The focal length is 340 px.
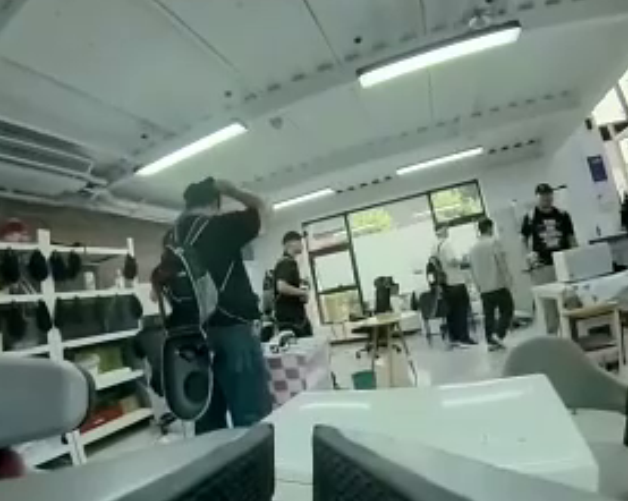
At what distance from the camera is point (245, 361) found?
166.5 cm

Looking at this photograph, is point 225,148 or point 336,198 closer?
point 225,148

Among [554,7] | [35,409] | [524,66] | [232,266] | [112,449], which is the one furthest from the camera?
[524,66]

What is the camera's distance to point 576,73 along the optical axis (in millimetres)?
3217

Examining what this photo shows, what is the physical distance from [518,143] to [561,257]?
274.0 cm

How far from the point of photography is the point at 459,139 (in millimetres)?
4282

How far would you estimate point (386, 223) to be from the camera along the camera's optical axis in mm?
4870

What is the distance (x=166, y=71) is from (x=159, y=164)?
996 millimetres

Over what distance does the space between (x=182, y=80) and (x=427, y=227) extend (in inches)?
143.48

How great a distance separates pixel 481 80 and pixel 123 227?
178.03 inches

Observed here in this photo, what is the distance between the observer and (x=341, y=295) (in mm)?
4835

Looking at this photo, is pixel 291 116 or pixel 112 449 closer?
pixel 112 449

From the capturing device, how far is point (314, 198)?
507.3 centimetres

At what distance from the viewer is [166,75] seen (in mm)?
2362

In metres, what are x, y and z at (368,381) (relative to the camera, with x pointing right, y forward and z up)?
(0.521, 3.083, -1.232)

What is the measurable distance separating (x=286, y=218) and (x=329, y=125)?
5.788ft

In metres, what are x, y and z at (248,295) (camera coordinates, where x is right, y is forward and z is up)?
(-0.355, 1.820, -0.247)

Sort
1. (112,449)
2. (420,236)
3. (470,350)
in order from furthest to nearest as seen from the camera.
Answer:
(420,236), (470,350), (112,449)

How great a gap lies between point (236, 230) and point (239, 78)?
156.7cm

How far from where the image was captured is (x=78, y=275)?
276.7 cm

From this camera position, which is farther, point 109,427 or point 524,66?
point 524,66

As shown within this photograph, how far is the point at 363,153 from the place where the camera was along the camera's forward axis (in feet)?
14.91

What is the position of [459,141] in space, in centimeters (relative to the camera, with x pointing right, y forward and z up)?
(195.9, 435.6, 146.1)
